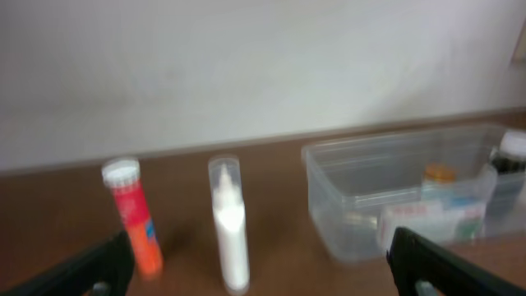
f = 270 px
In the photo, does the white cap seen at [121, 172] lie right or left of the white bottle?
left
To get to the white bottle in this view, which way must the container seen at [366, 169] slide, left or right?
left
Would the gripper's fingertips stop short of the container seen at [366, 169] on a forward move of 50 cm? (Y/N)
N
